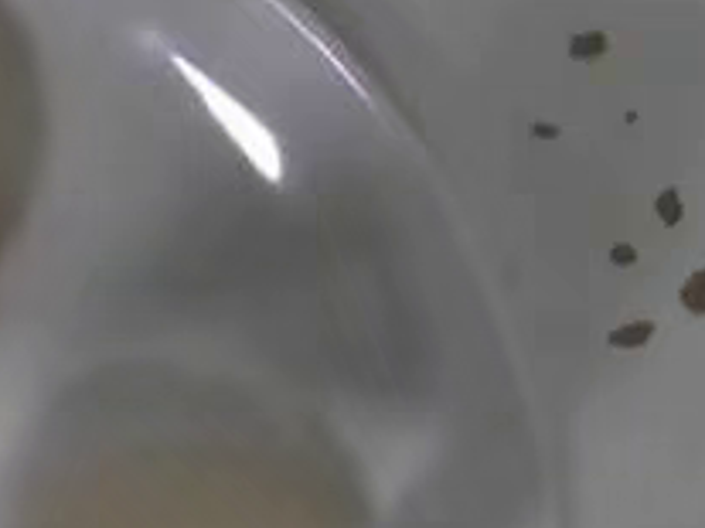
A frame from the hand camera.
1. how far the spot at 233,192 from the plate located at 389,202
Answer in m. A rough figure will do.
About 0.03 m
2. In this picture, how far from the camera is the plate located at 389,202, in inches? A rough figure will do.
About 9 in
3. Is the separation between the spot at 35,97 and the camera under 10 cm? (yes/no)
No
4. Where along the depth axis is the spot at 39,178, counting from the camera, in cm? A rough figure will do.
About 23 cm
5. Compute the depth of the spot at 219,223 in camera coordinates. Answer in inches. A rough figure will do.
About 9 in
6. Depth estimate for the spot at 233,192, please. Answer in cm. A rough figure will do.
About 23 cm
